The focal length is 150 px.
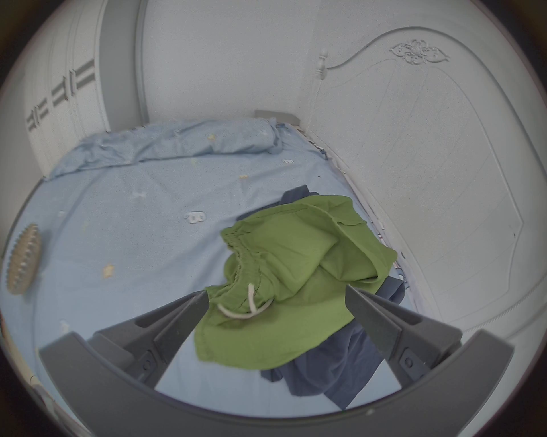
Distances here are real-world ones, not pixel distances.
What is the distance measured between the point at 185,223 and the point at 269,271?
9.17 inches

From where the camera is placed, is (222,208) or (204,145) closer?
(222,208)

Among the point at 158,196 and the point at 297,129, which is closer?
the point at 158,196

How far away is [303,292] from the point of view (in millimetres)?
225

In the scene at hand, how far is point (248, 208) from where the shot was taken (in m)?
0.381

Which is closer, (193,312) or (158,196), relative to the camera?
(193,312)

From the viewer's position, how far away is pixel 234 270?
227mm

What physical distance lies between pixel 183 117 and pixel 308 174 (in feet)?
4.842

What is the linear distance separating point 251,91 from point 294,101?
0.439 metres

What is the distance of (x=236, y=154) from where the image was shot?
56.9cm

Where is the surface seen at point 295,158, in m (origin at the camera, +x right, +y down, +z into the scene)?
(0.100, -0.263, 0.613)

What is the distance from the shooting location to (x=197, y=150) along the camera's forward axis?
1.690 feet

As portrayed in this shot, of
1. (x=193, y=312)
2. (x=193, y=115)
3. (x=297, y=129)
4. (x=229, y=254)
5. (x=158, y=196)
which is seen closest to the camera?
(x=193, y=312)

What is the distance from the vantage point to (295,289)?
0.717 ft

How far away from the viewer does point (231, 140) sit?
549mm

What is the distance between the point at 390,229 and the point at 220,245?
1.595 feet

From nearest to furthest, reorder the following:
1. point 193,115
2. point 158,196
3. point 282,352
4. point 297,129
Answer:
point 282,352, point 158,196, point 297,129, point 193,115

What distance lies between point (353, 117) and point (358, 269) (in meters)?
0.609

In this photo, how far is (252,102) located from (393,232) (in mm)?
1533

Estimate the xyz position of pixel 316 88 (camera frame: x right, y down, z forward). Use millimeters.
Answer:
(281, -845, 740)

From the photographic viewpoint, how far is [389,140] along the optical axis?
0.359 m

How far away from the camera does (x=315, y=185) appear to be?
19.84 inches

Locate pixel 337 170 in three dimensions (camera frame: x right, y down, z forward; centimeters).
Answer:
(28.5, -21.2, 59.8)
